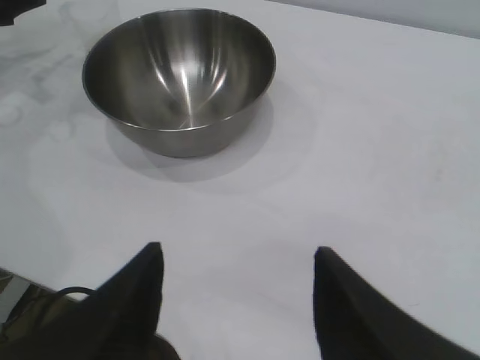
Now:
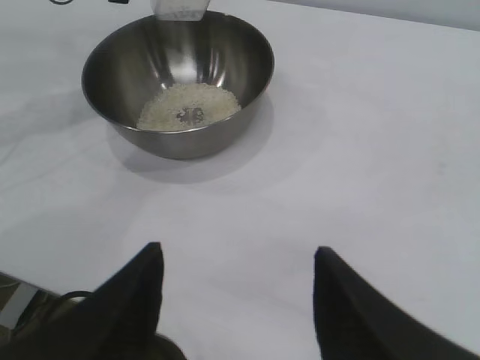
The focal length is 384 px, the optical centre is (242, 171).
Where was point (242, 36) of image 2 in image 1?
[245, 36]
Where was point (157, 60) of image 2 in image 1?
[158, 57]
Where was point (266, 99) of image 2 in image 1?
[266, 100]
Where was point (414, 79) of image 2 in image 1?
[414, 84]
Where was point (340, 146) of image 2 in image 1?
[339, 149]
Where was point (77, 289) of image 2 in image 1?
[74, 285]
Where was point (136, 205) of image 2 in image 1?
[133, 202]
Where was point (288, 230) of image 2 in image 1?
[285, 232]
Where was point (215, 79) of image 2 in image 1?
[216, 79]
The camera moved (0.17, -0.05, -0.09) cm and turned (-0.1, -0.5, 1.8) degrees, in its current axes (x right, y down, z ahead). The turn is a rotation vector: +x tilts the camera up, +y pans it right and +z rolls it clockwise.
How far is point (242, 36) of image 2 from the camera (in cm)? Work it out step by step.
Match in image 1: (245, 36)
Lens distortion: small
With the camera's turn undone = (245, 36) rotated by (0.1, 0.5, -1.8) degrees = (244, 35)
Disparity in x = 244 - 242 = 2 px, too small to triangulate
Depth ≈ 44.1 cm
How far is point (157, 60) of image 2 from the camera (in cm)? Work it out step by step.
Match in image 1: (158, 57)
Lens distortion: small
With the camera's turn undone = (158, 57) rotated by (0.1, 0.5, -1.8) degrees = (158, 59)
Disparity in x = 158 - 157 = 1 px, too small to triangulate
Depth ≈ 46.7 cm
